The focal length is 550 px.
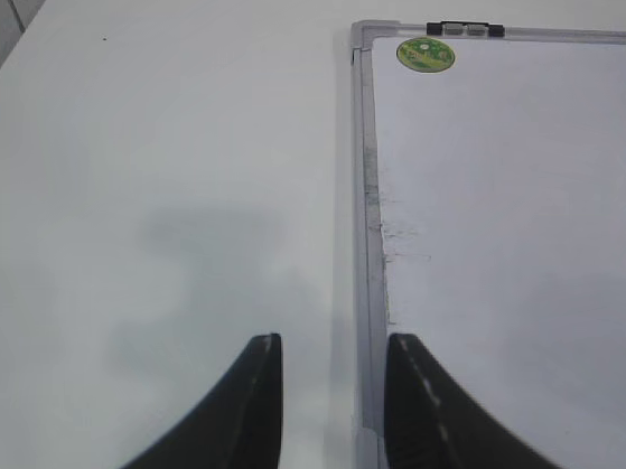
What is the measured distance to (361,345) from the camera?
1.095 feet

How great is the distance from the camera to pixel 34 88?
481mm

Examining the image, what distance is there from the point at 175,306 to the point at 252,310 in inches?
1.92

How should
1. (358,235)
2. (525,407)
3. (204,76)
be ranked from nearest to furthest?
(525,407), (358,235), (204,76)

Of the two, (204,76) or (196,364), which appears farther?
(204,76)

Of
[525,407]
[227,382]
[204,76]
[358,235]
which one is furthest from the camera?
[204,76]

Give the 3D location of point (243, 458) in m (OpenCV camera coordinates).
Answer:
(-0.009, 0.030, 0.075)

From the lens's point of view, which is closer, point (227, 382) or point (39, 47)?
point (227, 382)

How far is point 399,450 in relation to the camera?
0.10 meters

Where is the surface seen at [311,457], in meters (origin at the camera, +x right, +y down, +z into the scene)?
(-0.001, 0.119, 0.296)

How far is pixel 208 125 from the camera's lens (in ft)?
1.50

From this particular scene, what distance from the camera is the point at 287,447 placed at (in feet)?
0.98

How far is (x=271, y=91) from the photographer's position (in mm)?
485

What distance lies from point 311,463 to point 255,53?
0.37 metres

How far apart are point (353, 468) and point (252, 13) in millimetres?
445

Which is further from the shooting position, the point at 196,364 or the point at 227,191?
the point at 227,191

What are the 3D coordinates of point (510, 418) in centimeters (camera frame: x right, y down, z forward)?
(11.0, 10.2, 30.7)

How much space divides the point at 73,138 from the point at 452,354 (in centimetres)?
33.2

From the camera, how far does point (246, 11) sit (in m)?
0.56

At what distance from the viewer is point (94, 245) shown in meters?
0.38

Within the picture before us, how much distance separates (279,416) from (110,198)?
1.079 ft

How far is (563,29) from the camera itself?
1.811 ft

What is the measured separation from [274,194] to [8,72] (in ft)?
0.92
